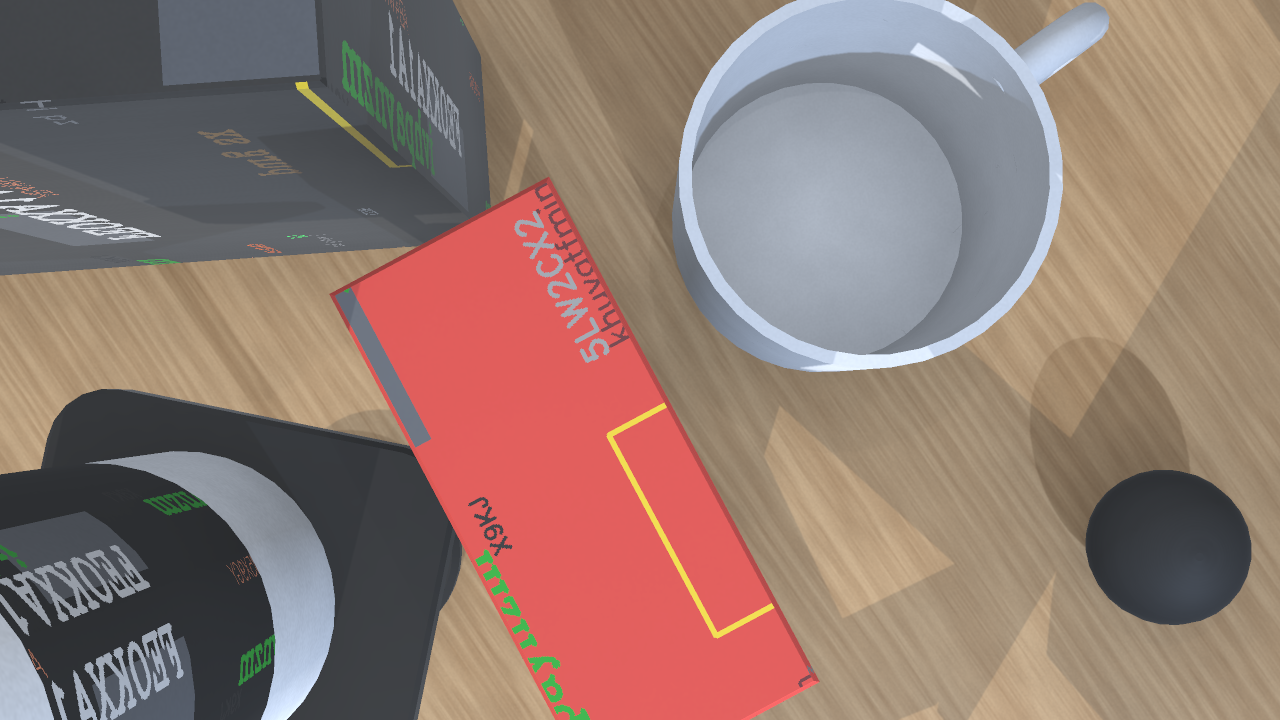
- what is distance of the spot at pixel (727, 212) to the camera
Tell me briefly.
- That's 38.0 cm.
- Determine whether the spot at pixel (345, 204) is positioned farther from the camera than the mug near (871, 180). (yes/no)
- no
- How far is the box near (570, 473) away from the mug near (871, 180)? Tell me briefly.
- 20.9 cm
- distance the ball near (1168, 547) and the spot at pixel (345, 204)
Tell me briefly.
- My estimate is 22.8 cm.
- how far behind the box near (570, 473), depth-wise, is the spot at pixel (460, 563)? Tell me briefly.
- Looks like 18.1 cm.
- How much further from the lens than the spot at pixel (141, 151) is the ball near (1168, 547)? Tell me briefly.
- That's about 11.9 cm.
